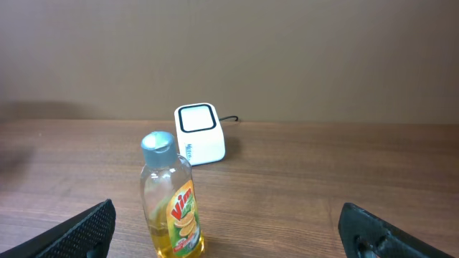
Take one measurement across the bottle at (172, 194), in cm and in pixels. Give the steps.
Real size ≈ 5.3 cm
Edges: (142, 200), (194, 191)
Size in pixels = √((194 − 142)² + (200 − 191)²) = 53 px
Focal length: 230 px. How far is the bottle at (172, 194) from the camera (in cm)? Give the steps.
Depth = focal length × real size ÷ size in pixels = 230 × 5.3 ÷ 53 = 23.0 cm
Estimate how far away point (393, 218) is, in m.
0.314
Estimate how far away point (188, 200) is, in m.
0.247
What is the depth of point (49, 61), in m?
0.680
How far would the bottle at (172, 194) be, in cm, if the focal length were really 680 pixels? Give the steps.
Depth = focal length × real size ÷ size in pixels = 680 × 5.3 ÷ 53 = 68.0 cm
